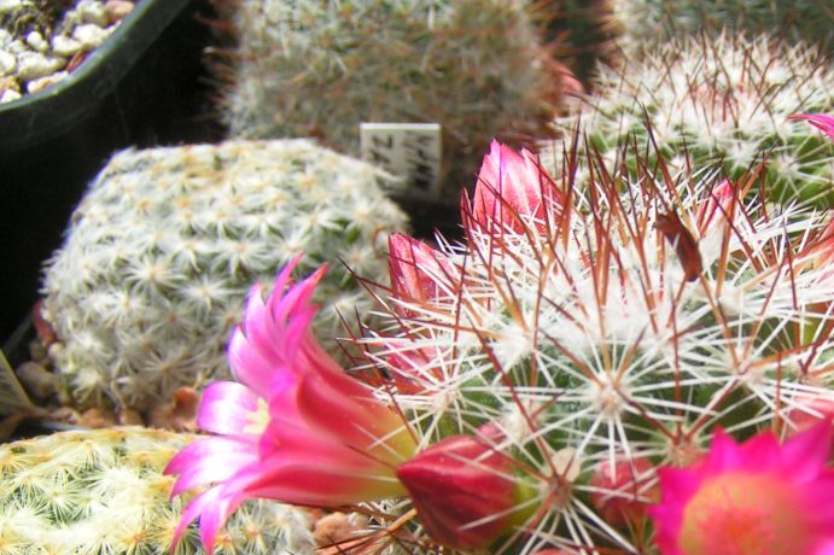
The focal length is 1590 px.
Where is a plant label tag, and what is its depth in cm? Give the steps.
Pixel: (407, 155)
Endpoints: (361, 123), (442, 182)
Apparent span = √((442 - 361)² + (182 - 123)²) = 100 px
Actual span ≈ 1.7 cm
Distance = focal length × actual span / apparent span = 1590 × 1.7 / 100 = 27.0 cm
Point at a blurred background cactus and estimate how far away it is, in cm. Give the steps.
Pixel: (200, 258)
Endpoints: (54, 333), (378, 173)
Apparent span = √((378 - 54)² + (333 - 173)²) = 361 px
Actual span ≈ 5.6 cm
Distance = focal length × actual span / apparent span = 1590 × 5.6 / 361 = 24.7 cm
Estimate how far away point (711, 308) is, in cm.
15.9
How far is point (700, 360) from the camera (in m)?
0.16
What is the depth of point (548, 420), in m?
0.16
